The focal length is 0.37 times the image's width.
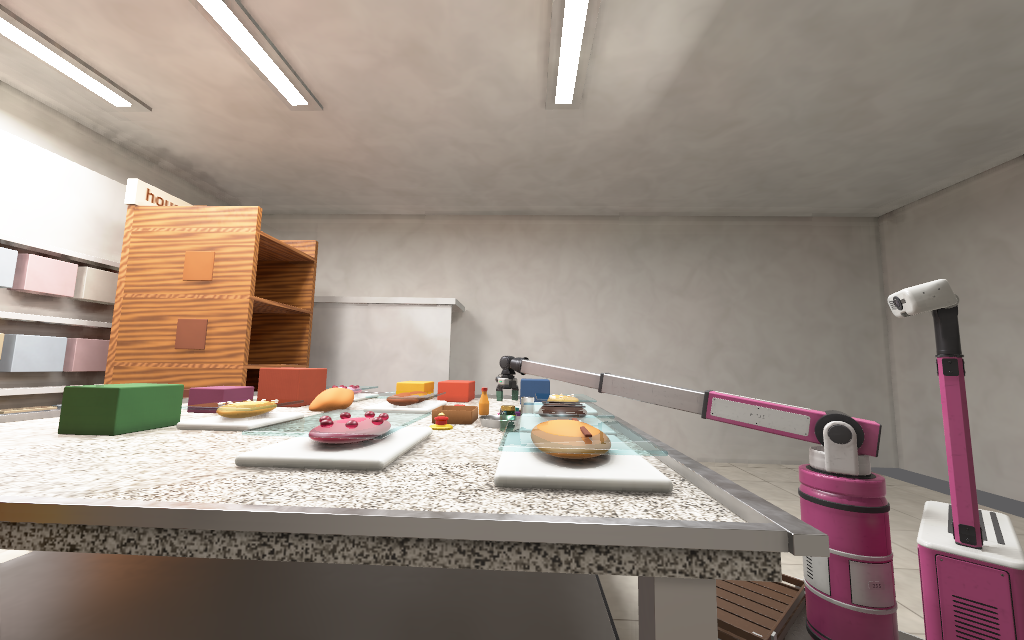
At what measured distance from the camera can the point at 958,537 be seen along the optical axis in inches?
38.69

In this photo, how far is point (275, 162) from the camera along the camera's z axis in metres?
4.070

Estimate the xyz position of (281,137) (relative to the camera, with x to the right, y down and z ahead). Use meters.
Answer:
(-2.064, -1.634, 3.613)

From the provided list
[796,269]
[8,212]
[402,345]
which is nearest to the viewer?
[8,212]

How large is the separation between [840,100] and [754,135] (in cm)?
58.5

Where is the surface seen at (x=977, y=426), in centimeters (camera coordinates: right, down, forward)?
(458.4, 104.9, 397.3)

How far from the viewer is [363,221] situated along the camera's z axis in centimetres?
542.1

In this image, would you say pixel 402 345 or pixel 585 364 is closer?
pixel 402 345

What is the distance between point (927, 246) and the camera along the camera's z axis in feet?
14.770

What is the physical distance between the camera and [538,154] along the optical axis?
3811mm

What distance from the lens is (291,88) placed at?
2888 millimetres

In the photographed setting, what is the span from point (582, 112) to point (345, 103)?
1843mm

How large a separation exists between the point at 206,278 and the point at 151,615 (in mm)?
2431

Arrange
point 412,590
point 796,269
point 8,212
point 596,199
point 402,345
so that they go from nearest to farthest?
point 412,590 < point 8,212 < point 402,345 < point 596,199 < point 796,269

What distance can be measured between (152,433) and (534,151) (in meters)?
3.398

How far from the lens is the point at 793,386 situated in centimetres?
495.6

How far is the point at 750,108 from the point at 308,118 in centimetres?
350.5

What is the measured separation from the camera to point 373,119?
3318 mm

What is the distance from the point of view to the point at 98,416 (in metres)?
1.348

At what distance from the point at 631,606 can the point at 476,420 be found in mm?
1134

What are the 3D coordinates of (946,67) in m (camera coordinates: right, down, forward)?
(2.830, -1.645, 2.629)

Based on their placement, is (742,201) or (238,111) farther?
(742,201)

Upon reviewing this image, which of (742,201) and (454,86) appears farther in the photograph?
(742,201)
